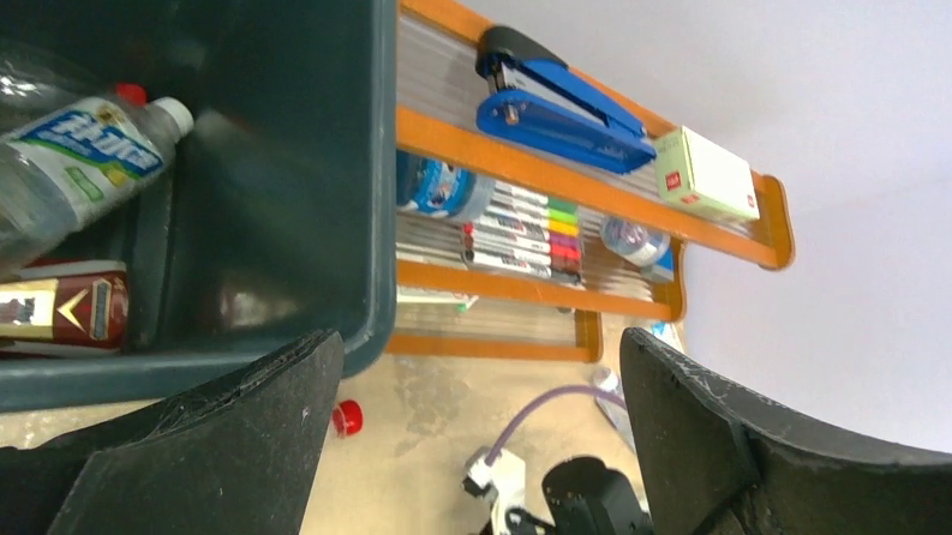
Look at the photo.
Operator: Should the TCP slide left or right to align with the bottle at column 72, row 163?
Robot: Left
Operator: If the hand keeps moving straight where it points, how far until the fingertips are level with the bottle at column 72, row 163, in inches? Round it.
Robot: 7 in
